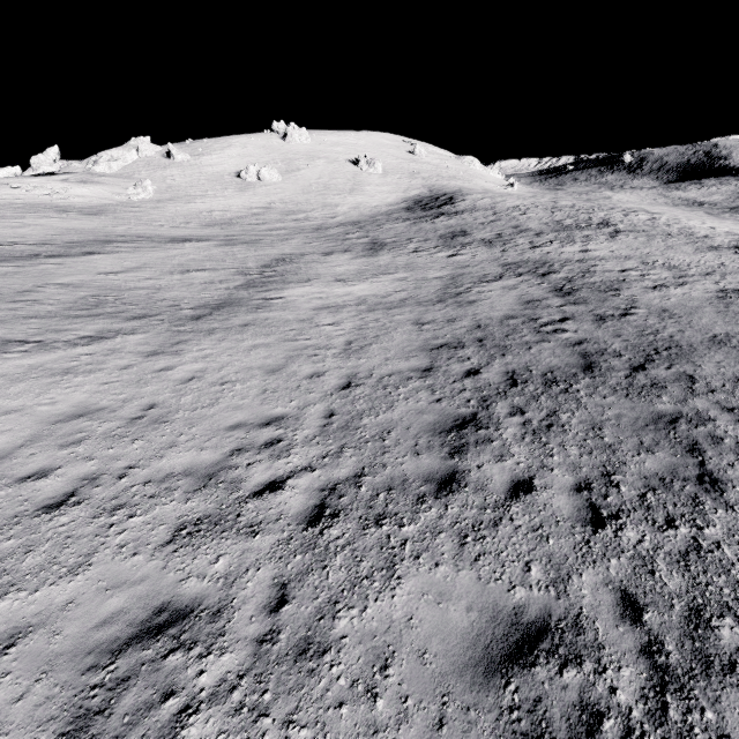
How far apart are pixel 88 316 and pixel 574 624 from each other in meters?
16.1

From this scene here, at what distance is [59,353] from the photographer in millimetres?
10578

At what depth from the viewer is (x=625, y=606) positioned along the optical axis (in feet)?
13.9

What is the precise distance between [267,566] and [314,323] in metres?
9.57

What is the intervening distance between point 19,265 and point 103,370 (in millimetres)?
15129

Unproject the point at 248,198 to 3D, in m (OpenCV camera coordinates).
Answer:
(-19.54, -27.77, 59.84)

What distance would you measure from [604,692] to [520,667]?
76cm

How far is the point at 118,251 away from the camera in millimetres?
24297

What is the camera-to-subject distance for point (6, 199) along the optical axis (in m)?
44.5

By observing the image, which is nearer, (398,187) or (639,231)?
(639,231)

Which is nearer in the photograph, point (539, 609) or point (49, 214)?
point (539, 609)

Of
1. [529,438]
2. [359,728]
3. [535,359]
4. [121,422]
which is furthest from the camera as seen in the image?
[535,359]

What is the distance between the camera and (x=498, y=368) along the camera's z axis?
9789 millimetres

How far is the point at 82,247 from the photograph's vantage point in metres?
24.6

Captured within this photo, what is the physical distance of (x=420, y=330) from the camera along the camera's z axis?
12.6 meters

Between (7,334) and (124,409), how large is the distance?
22.3 ft

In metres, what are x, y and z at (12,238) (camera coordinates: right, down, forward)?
(-25.51, -9.35, 26.38)

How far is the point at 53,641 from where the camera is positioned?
13.5ft

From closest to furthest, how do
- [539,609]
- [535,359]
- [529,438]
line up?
[539,609], [529,438], [535,359]

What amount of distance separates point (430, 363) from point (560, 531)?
5773 millimetres

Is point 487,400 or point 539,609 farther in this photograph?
point 487,400

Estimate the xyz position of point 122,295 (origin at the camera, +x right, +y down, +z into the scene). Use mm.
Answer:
(-10555, -3189, 15820)

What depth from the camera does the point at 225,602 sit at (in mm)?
4516
